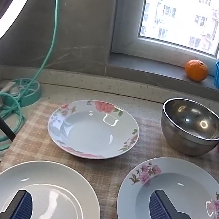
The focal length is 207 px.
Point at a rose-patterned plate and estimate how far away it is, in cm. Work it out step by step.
Location: (93, 129)
Opposite edges: (47, 126), (139, 133)
Span in pixels = √((139 - 47)² + (133 - 126)²) = 92 px
Real span ≈ 18.1 cm
Distance = focal length · real span / span in pixels = 207 · 18.1 / 92 = 40.7 cm
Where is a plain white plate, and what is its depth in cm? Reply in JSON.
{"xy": [41, 213], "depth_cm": 29.6}
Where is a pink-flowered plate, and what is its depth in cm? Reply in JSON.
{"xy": [194, 195], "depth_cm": 32.4}
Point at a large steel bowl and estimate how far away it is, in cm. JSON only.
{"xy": [191, 125], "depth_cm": 42.8}
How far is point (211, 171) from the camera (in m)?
0.38
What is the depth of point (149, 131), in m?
0.46
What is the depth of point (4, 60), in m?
0.62
